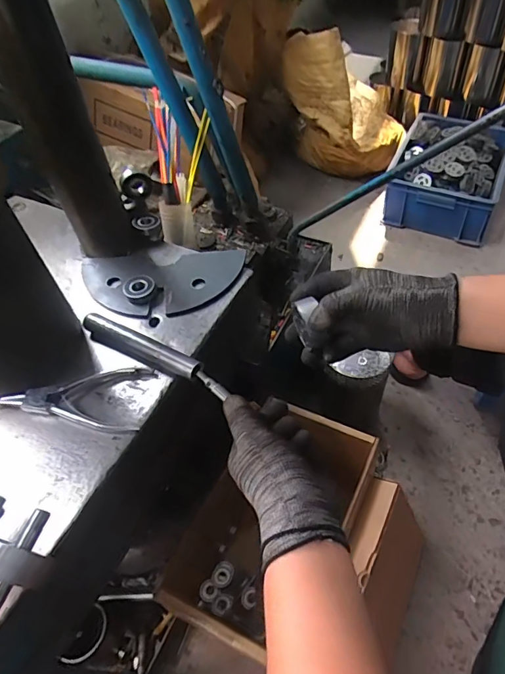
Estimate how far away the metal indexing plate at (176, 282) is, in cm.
54.0
